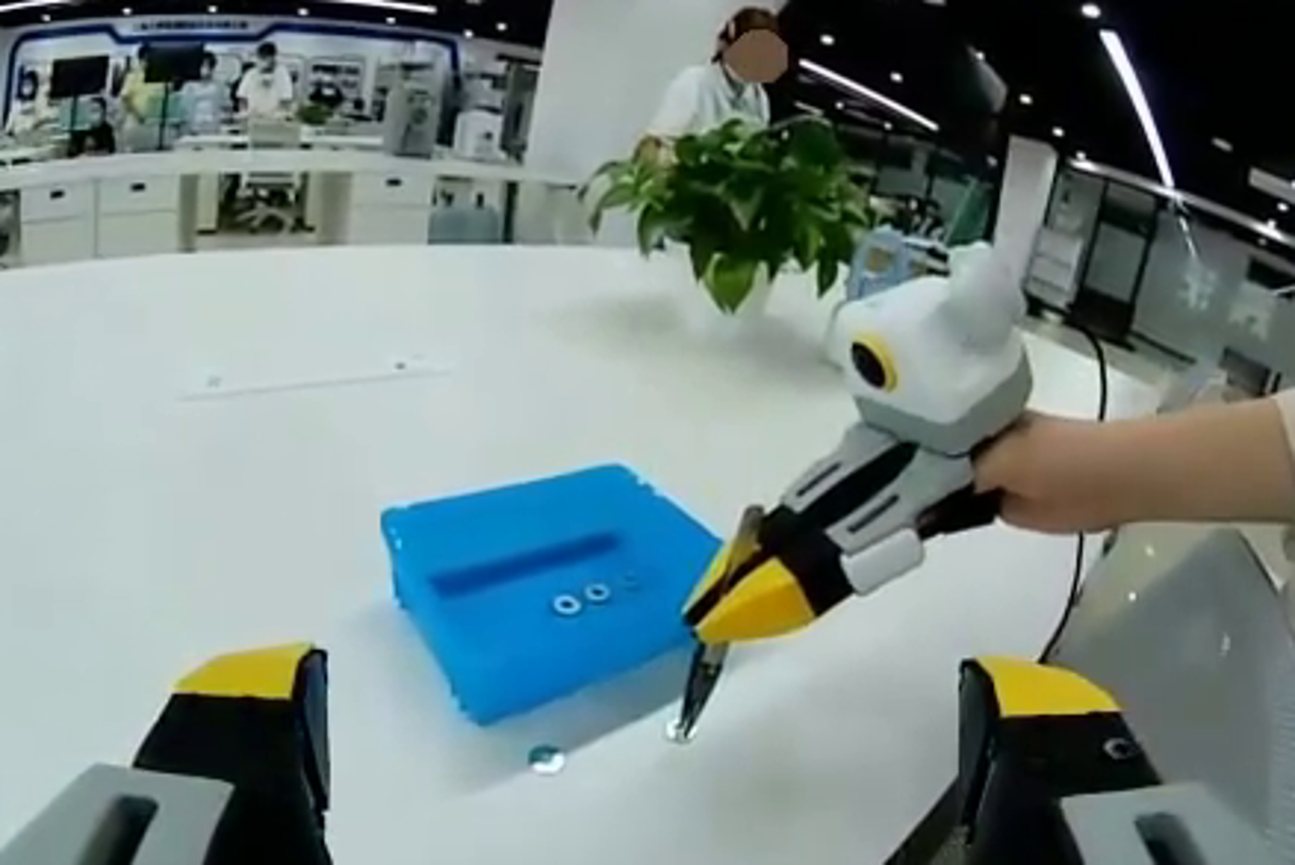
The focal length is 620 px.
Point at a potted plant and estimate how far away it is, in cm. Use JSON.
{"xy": [756, 199], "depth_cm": 72.7}
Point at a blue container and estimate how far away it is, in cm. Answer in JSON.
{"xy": [541, 588], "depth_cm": 34.4}
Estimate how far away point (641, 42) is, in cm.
283.6
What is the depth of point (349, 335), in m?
0.652
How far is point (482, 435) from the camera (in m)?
0.511
